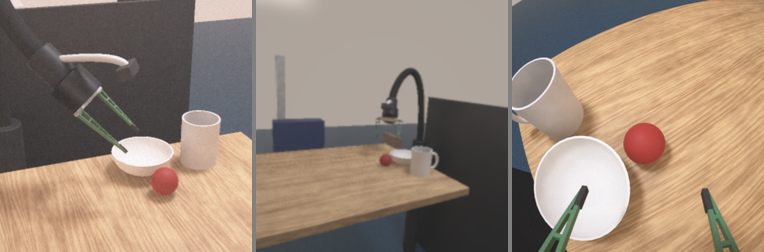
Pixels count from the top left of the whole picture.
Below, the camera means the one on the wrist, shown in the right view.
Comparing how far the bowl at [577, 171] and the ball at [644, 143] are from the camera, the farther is the bowl.
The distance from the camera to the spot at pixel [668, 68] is 12.4 inches.
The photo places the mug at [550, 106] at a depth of 7.9 inches.
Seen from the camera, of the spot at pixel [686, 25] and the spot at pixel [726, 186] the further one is the spot at pixel [686, 25].
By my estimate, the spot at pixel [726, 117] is 10.4 inches from the camera.
